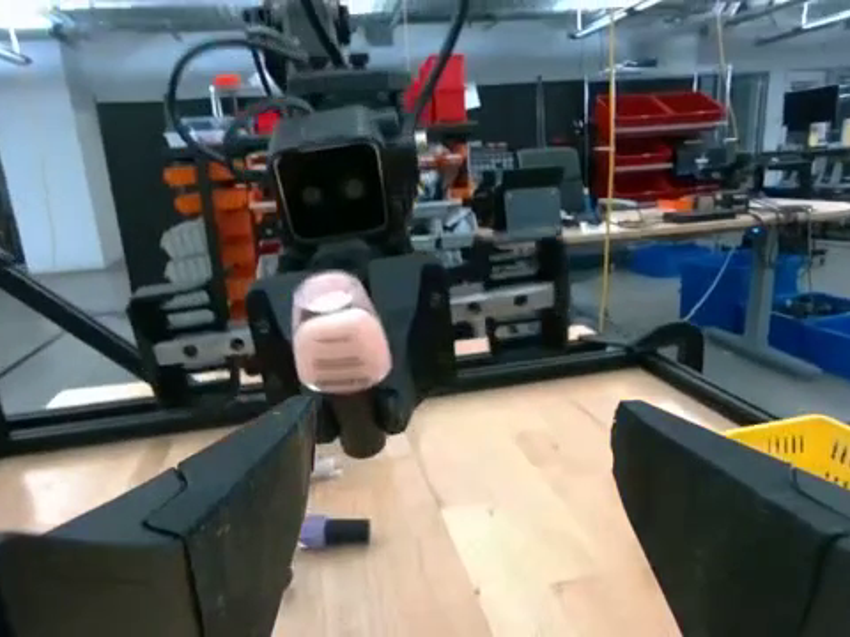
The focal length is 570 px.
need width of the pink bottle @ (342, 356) Approximately 2.4 centimetres.
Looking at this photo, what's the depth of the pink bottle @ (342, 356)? 15.0 centimetres or so.
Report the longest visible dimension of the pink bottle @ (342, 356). Around 3.5 centimetres, longest side.
